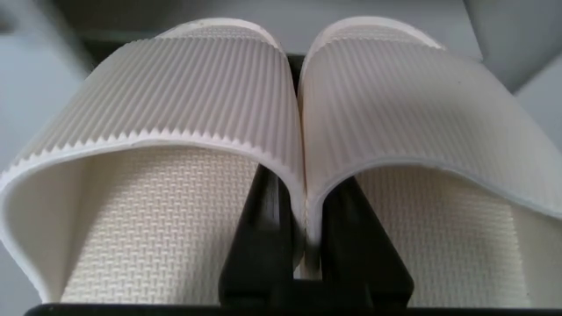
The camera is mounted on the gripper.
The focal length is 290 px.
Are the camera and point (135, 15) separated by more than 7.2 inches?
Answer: yes
